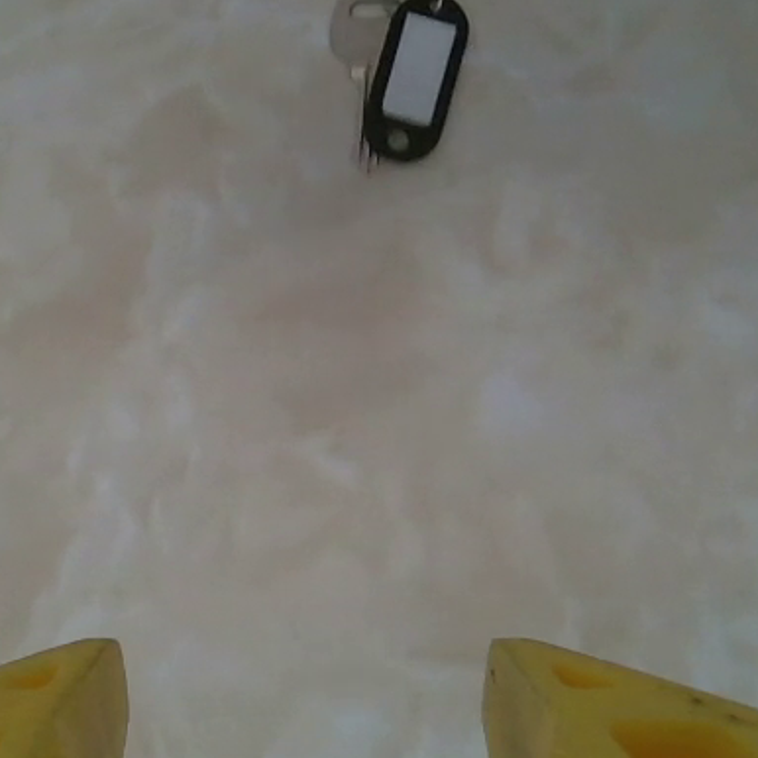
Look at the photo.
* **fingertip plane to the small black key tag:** 169 mm
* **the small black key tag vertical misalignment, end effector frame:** up: 68 mm
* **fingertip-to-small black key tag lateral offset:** right: 36 mm
